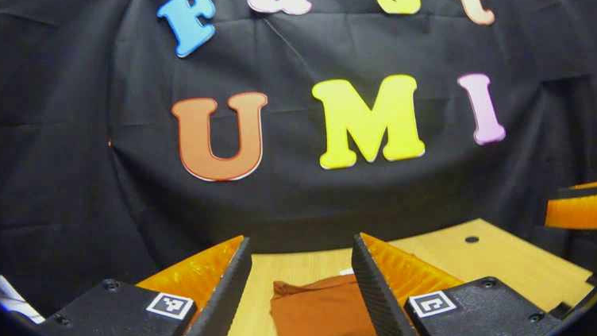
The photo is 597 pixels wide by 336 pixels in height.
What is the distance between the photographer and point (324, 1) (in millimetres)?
729

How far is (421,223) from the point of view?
845 mm

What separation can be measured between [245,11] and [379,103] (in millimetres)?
612

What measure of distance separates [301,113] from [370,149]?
0.26 m

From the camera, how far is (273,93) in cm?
78.0

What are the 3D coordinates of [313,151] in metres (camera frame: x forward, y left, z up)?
(0.808, -0.047, 0.060)

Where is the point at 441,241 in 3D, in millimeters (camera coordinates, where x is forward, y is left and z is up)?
(751, -488, -310)

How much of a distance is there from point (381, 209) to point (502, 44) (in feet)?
3.08

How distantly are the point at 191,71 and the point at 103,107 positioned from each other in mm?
368

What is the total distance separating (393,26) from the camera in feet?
2.42

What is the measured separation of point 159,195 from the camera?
0.81 metres

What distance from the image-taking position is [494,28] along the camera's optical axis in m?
0.69

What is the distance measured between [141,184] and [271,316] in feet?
2.15

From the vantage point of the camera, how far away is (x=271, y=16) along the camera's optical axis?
73.4 cm

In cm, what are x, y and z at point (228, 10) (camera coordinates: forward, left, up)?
(73.5, 26.8, 64.1)

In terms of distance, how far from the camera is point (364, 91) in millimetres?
776

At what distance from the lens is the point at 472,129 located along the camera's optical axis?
769 millimetres

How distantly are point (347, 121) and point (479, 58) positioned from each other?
647 millimetres
